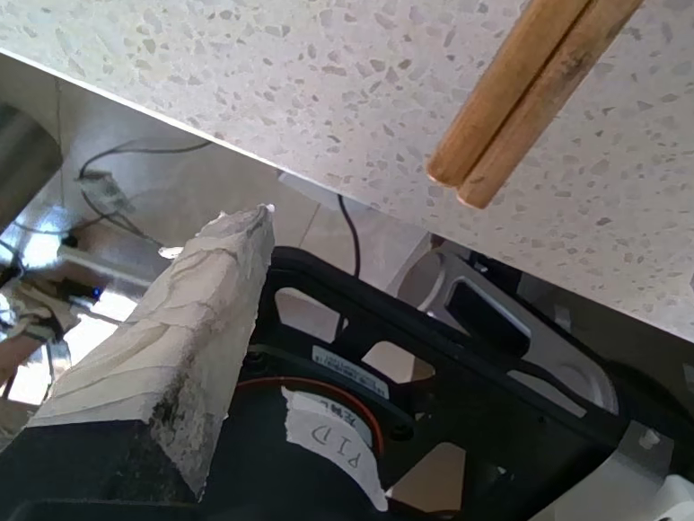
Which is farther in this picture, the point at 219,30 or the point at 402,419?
the point at 402,419

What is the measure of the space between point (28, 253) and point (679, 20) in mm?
1856

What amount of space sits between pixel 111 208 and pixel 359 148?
1.454 m

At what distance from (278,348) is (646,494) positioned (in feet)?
0.811

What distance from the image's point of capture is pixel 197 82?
156 mm

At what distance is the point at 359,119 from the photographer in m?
0.153

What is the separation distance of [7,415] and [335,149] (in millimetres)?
1896

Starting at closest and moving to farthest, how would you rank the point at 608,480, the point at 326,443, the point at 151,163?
the point at 326,443
the point at 608,480
the point at 151,163

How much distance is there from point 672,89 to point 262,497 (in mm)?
167

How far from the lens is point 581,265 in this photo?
6.94 inches

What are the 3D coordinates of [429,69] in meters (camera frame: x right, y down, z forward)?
(0.020, -0.045, 0.137)

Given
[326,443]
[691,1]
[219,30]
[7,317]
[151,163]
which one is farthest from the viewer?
[7,317]

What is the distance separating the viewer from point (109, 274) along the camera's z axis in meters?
1.733

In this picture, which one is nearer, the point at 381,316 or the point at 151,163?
the point at 381,316

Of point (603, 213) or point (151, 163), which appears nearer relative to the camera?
point (603, 213)

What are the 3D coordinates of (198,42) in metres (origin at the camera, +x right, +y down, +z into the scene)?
(-0.035, -0.052, 0.146)

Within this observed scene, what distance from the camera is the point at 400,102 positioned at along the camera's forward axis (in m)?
0.146

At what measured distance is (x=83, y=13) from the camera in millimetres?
148

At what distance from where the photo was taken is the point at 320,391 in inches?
9.57

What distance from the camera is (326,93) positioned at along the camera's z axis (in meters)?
0.149

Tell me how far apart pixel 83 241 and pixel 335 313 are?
152.7 cm

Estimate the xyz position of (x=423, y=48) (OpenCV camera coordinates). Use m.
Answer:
(0.018, -0.049, 0.133)

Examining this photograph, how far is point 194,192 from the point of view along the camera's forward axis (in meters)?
1.404
